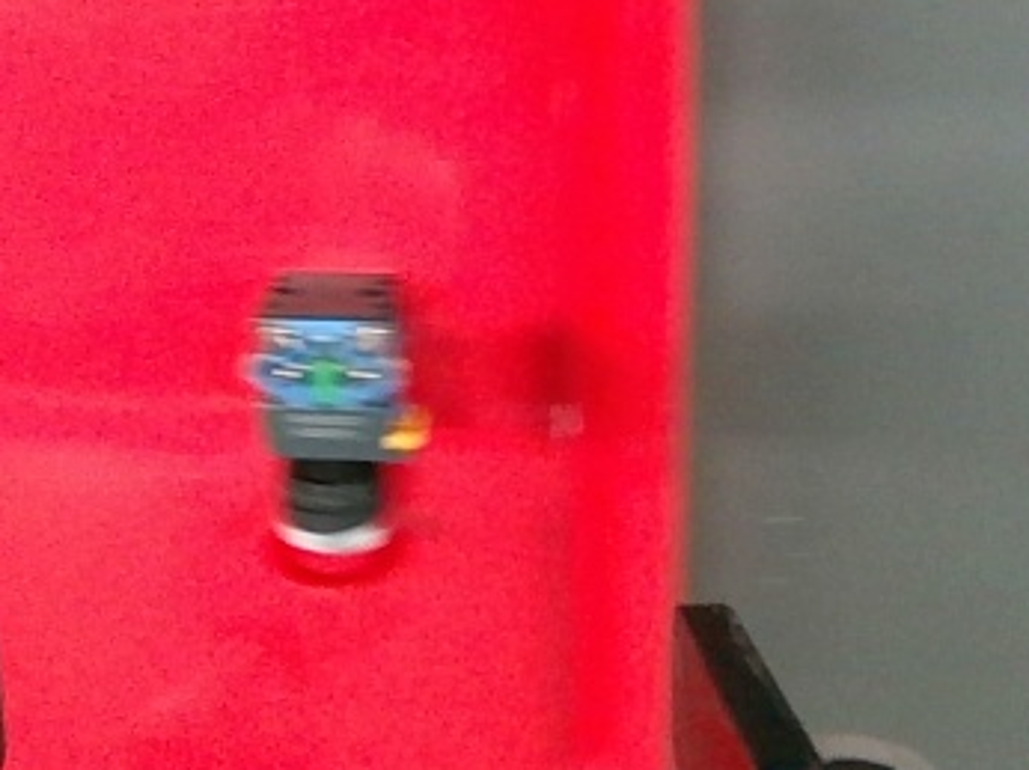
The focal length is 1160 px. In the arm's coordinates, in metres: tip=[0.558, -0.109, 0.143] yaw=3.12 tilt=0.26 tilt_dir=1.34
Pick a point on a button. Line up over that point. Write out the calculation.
Button: pixel (331, 414)
Where the gripper would land: (396, 336)
Offset right in the picture ≈ -0.016 m
Offset up in the picture ≈ -0.019 m
Picture right, in the arm's axes = (cos(yaw), sin(yaw)) = (cos(3.12), sin(3.12)) = (-1.000, 0.022)
Picture up, in the arm's axes = (-sin(yaw), cos(yaw)) = (-0.022, -1.000)
Move = offset right × picture right + offset up × picture up = -0.016 × (-1.000, 0.022) + (-0.019) × (-0.022, -1.000) = (0.016, 0.019) m
New position = tip + move = (0.558, -0.109) + (0.016, 0.019) = (0.574, -0.090) m
Distance to move = √(0.016² + 0.019²) = 0.025 m
Lined up before the move (within 0.02 m)? 0.025 ≥ 0.02, so no
